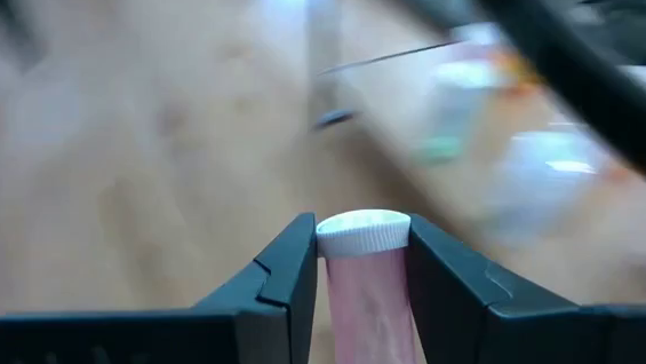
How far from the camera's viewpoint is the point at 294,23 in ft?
1.39

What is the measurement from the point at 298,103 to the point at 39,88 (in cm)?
20.9

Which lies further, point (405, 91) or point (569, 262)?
point (405, 91)

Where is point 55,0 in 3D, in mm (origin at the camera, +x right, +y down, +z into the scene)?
(-278, -188, 389)

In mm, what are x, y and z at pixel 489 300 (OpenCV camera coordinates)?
(28, 20, 62)

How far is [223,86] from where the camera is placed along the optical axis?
335 millimetres

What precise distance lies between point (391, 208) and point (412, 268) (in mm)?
178

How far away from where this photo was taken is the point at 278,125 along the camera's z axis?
313 millimetres

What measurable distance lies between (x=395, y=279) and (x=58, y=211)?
0.23m

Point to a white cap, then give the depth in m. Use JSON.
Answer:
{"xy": [361, 234], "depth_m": 0.096}

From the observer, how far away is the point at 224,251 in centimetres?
23.4

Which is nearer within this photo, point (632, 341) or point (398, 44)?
point (632, 341)

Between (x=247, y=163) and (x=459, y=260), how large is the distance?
8.81 inches

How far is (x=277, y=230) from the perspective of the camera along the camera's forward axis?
24.8 centimetres

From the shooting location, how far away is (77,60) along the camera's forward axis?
0.33 meters

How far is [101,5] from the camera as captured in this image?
1.295 feet

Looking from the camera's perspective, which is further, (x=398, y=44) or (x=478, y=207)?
(x=398, y=44)

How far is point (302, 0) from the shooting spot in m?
0.46
